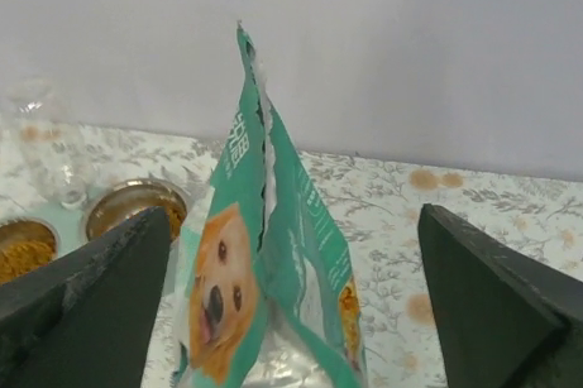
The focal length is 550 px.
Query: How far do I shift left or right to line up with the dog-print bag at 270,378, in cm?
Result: left by 1.4 centimetres
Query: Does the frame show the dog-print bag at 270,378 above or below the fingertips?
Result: below
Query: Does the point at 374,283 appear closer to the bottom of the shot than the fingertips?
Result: yes
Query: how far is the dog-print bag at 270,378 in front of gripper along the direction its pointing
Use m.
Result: approximately 0.019 metres
